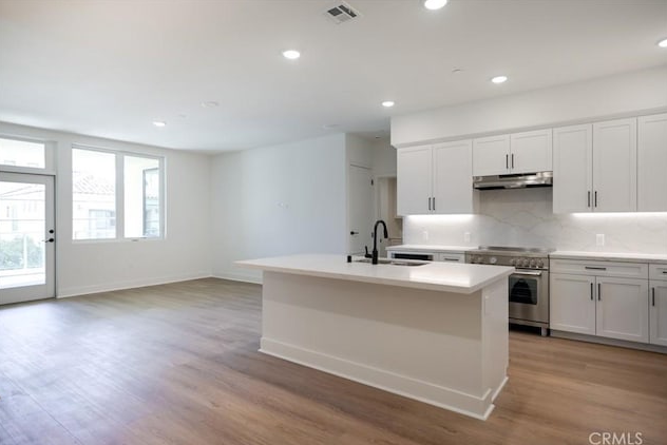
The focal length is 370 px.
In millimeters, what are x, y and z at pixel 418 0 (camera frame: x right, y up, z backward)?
(570, 1491, -2489)

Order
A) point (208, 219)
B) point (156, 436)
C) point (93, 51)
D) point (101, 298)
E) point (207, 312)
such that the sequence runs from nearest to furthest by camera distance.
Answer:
point (156, 436) → point (93, 51) → point (207, 312) → point (101, 298) → point (208, 219)

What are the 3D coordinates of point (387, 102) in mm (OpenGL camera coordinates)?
(674, 1485, -4596)

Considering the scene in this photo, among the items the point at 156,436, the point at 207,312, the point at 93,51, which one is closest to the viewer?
the point at 156,436

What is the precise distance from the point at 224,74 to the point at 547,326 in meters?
4.32

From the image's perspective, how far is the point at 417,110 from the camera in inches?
192

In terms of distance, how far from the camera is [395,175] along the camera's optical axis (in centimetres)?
679

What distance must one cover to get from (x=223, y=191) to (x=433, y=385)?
266 inches

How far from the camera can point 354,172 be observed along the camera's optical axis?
645cm

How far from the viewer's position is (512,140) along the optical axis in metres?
4.36

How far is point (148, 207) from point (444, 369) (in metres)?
6.92

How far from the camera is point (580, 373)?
3.05 metres

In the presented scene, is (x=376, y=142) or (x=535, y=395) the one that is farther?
(x=376, y=142)

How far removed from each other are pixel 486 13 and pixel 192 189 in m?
7.03

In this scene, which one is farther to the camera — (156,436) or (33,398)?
(33,398)

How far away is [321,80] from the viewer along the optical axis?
3895 mm

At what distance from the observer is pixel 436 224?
534 cm

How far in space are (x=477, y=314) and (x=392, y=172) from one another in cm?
470

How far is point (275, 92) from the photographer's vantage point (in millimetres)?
4241

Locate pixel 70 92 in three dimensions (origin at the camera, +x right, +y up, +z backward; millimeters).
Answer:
(-3009, 1489, -4237)

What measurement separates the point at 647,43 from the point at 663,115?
885 millimetres

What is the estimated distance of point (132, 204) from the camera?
288 inches

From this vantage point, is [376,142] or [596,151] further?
[376,142]
